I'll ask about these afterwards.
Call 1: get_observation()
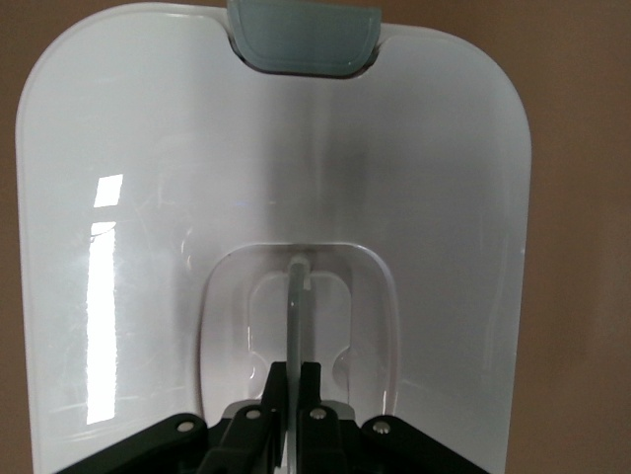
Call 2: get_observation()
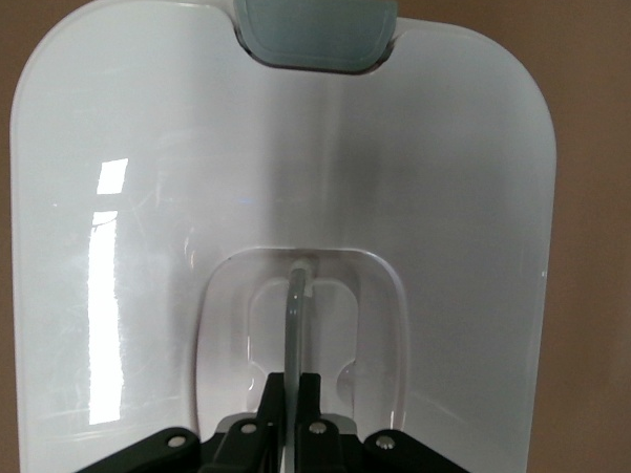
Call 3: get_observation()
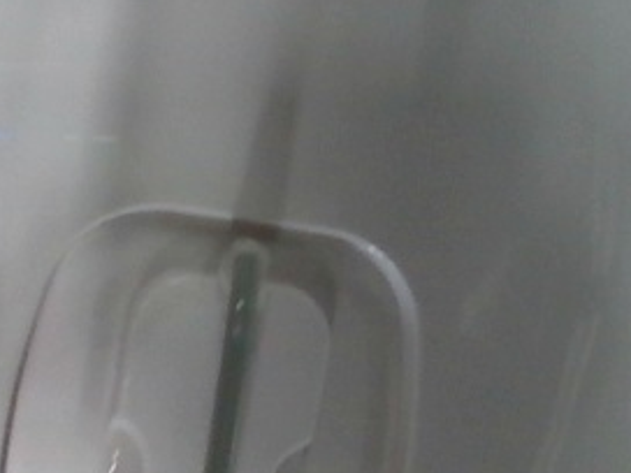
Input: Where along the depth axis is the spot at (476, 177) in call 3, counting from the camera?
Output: Depth: 23.4 centimeters.
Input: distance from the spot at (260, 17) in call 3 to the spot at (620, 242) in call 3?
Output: It comes to 11.1 centimeters.
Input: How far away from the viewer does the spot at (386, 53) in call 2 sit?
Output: Around 17.9 centimeters.
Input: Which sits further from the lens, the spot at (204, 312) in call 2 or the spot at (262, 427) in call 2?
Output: It would be the spot at (204, 312) in call 2.
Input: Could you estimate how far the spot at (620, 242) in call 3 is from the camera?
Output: The spot at (620, 242) in call 3 sits about 24.8 centimeters away.
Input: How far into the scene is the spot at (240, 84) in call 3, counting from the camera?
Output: Looks like 21.3 centimeters.
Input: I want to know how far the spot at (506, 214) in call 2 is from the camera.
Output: Depth: 19.4 centimeters.
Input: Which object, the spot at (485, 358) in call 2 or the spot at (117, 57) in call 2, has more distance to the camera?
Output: I'd go with the spot at (485, 358) in call 2.
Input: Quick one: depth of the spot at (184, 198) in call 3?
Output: The camera is 21.2 centimeters from the spot at (184, 198) in call 3.
